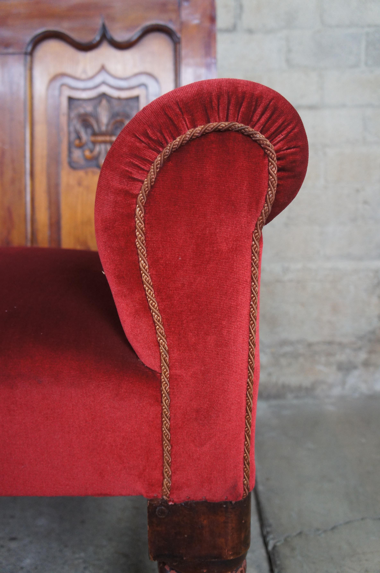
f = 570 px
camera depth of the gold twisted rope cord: 62.5 cm.
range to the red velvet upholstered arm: 60.6 cm.
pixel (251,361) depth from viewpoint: 63.4 cm.
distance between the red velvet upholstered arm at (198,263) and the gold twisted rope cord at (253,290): 6.9 cm.
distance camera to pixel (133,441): 61.9 cm.
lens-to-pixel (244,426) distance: 63.7 cm.
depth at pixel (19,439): 61.7 cm.
